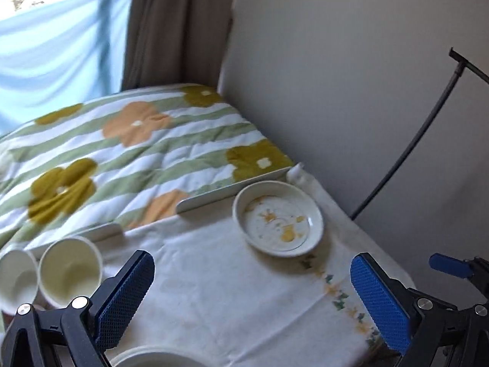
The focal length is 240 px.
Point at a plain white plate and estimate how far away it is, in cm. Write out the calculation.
Position in the image: (275, 215)
Opposite edges: (239, 193), (316, 244)
Apparent span = sqrt((316 - 239)^2 + (244 - 193)^2) = 92 px
Actual span: about 18.3 cm
Depth = focal length * actual span / apparent span = 240 * 18.3 / 92 = 47.7 cm
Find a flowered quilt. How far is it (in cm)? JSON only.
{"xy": [123, 157], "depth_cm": 72.2}
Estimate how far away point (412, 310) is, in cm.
5.8
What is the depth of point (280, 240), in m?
0.44
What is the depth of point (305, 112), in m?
0.92
